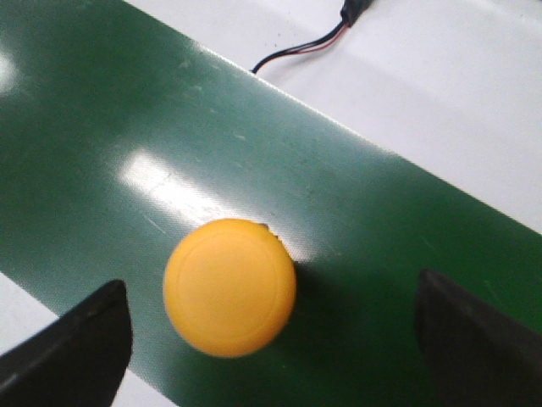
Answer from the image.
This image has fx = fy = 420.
> Work out whether the spot at [347, 89] or the spot at [58, 56] is the more distant one.
spot at [347, 89]
> Work out whether the spot at [376, 132] or the spot at [171, 39] is the more distant one.
spot at [376, 132]
> Work out whether the spot at [60, 329] or the spot at [284, 331] is the more distant one.
spot at [284, 331]
> Distance from the spot at [171, 39] to the spot at [347, 89]? (Unit: millimetres)
122
